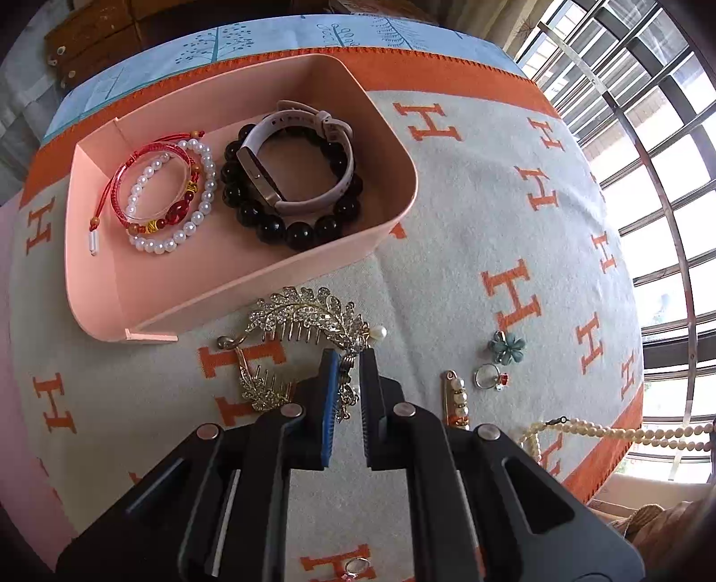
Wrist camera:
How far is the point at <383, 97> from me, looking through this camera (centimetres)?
Approximately 18.4 centimetres.
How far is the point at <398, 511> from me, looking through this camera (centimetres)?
Approximately 12.1 centimetres.
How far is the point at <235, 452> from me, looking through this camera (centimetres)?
Approximately 6.5 centimetres.
